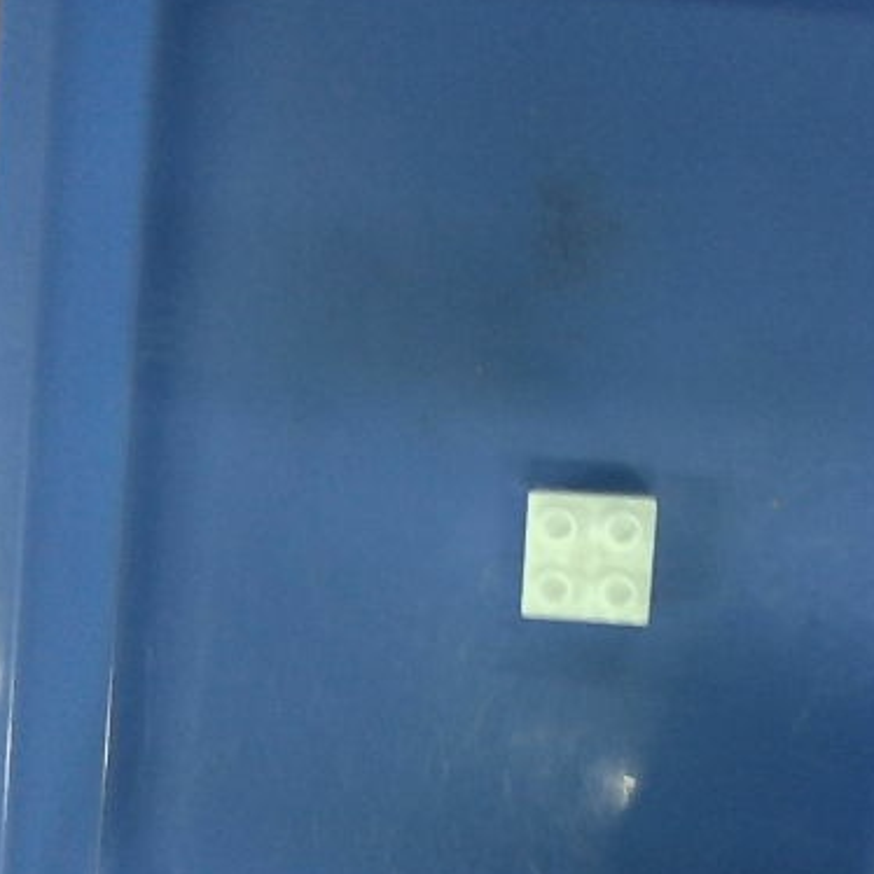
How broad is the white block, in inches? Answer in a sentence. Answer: The real width of the white block is roughly 1.3 in.
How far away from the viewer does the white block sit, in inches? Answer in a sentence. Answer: The camera sees the white block at a depth of 10.8 in.
